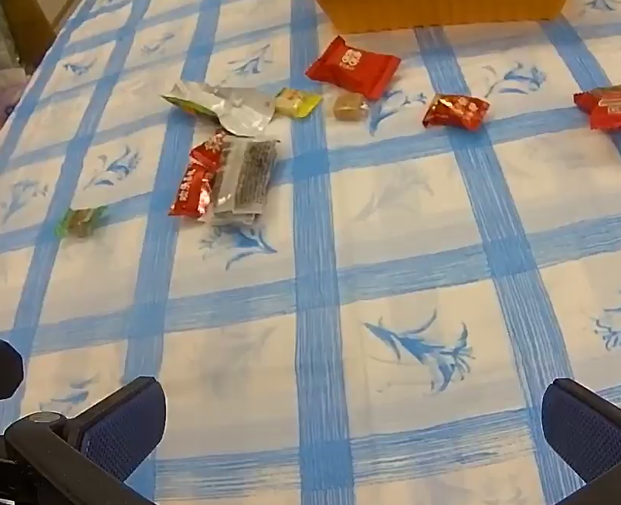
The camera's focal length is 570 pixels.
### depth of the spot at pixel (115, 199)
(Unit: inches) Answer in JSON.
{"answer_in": 18.7}

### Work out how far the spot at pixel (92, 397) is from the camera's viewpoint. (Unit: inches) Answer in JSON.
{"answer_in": 14.0}

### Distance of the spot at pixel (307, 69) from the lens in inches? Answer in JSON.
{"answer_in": 20.4}

